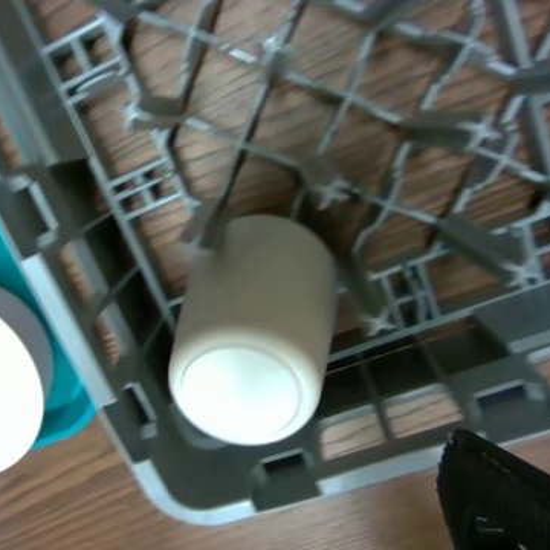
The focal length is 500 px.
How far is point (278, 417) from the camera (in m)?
0.182
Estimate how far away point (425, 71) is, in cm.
24.0
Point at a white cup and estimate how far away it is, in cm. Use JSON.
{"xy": [254, 330], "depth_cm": 17.5}
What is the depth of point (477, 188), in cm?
23.3
